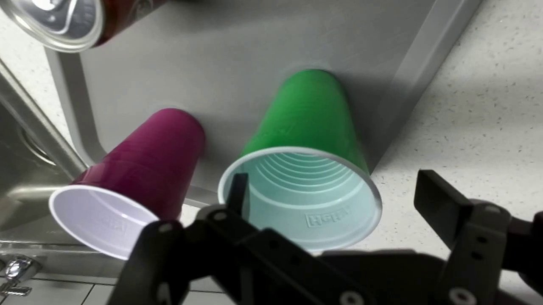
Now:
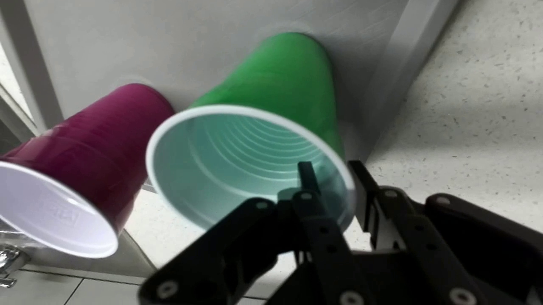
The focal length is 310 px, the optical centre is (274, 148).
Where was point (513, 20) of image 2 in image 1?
[491, 63]
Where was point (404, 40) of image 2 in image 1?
[406, 77]
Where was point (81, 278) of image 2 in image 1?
[92, 284]
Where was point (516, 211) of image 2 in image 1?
hidden
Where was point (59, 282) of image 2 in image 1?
[71, 289]
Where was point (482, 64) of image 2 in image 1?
[467, 94]
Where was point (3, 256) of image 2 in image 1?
[16, 265]
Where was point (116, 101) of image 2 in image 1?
[158, 126]
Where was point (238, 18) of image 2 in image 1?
[268, 56]
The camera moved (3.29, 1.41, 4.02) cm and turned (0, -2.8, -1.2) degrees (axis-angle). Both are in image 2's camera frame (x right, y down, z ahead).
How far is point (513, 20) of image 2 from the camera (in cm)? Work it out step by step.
Match in image 1: (491, 63)
Lens distortion: small
Without the rotation = (491, 63) rotated by (0, 2.8, 1.2) degrees = (516, 65)
Parallax in y = 65 − 20 = 45 px
Pixels from centre = 65 − 148 = -83 px
Depth = (focal length × move down − pixels from centre × move ahead) ÷ parallax = (310 × 1.41 − (-83) × 4.02) ÷ 45 = (437.1 − (-333.66)) ÷ 45 = 770.76 ÷ 45 = 17.1 cm
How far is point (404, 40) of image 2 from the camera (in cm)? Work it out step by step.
Match in image 1: (406, 77)
Lens distortion: small
Without the rotation = (406, 77) rotated by (0, 2.8, 1.2) degrees = (426, 78)
Parallax in y = 78 − 40 = 38 px
Pixels from centre = 78 − 148 = -70 px
Depth = (focal length × move down − pixels from centre × move ahead) ÷ parallax = (310 × 1.41 − (-70) × 4.02) ÷ 38 = (437.1 − (-281.4)) ÷ 38 = 718.5 ÷ 38 = 18.9 cm
